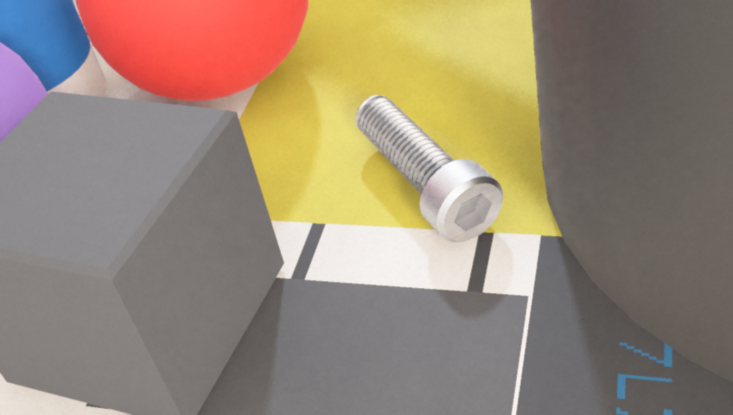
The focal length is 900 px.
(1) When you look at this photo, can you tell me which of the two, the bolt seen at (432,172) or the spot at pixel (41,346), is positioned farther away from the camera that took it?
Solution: The bolt seen at (432,172) is the farther one.
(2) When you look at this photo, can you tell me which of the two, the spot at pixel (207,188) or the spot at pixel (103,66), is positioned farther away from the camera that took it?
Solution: The spot at pixel (103,66) is the farther one.
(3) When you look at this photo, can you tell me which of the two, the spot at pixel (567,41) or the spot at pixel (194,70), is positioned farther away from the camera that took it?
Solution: The spot at pixel (194,70) is the farther one.
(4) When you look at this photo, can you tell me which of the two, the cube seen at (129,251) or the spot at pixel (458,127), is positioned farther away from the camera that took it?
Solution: The spot at pixel (458,127) is the farther one.
